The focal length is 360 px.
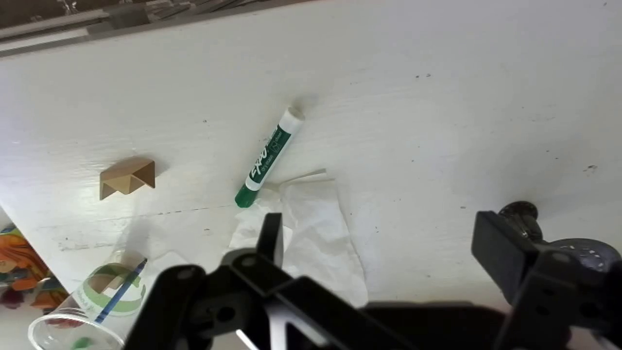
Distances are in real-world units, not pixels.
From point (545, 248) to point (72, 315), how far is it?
1.577ft

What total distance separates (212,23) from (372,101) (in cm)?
14.7

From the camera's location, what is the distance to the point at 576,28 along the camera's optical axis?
273 mm

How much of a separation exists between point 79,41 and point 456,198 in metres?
0.374

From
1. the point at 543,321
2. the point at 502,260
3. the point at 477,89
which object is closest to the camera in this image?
the point at 543,321

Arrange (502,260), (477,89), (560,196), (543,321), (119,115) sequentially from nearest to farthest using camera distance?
(543,321) → (502,260) → (477,89) → (119,115) → (560,196)

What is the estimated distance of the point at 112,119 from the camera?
336 millimetres

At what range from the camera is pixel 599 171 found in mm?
341

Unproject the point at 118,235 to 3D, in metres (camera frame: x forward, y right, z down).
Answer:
(0.420, -0.230, 0.068)

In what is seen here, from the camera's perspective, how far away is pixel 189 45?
295 millimetres

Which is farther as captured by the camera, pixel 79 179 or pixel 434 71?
pixel 79 179

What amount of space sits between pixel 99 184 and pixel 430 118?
0.344m

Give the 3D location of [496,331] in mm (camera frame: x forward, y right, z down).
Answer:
(86, 44, 37)

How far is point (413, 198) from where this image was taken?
1.206ft

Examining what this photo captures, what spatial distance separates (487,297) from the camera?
443 mm

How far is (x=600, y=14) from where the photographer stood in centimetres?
26.8

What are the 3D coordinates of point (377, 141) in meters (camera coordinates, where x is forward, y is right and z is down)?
(0.334, 0.060, -0.034)

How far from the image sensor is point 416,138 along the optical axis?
1.086ft

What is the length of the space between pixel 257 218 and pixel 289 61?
6.81 inches

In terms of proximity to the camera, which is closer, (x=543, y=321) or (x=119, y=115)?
(x=543, y=321)

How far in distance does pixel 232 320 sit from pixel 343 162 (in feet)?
0.811

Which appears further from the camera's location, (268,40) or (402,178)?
(402,178)

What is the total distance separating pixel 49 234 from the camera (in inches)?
16.66
